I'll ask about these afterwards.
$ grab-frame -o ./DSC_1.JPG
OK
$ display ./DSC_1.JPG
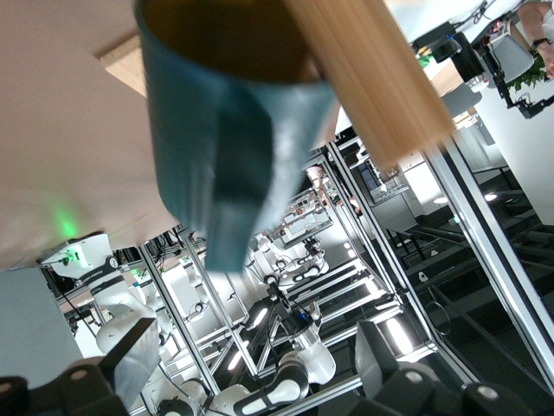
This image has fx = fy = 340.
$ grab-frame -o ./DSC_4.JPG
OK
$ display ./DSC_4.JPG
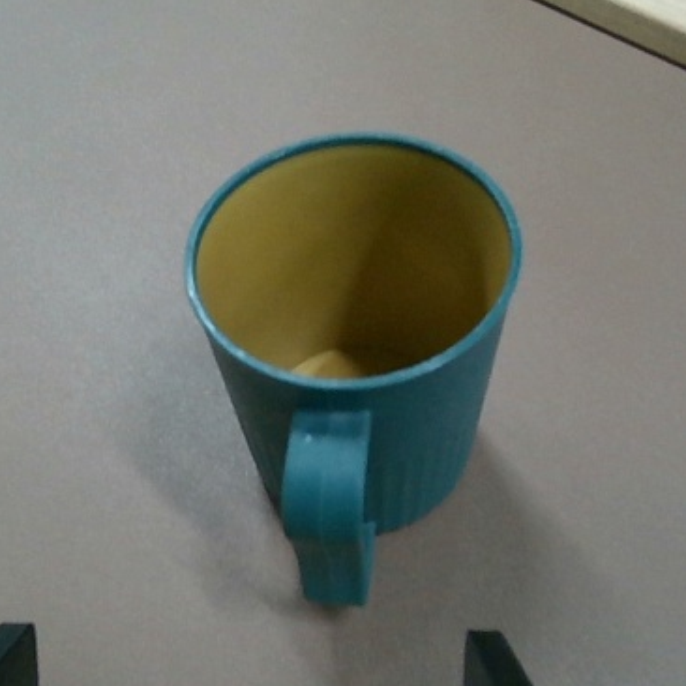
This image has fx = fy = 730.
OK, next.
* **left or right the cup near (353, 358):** Right.
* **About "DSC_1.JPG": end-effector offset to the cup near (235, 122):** 0 centimeters left, then 10 centimeters up, then 4 centimeters back.
